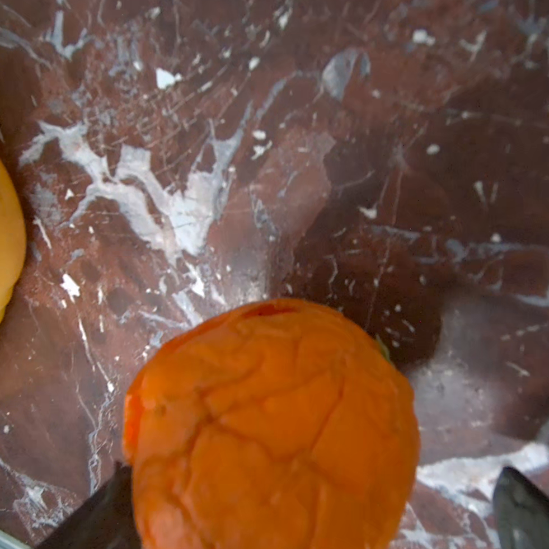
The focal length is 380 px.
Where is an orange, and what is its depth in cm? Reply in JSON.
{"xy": [273, 438], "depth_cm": 7.4}
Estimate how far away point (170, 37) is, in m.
0.102
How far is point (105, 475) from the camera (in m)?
0.200
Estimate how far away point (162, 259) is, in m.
0.132
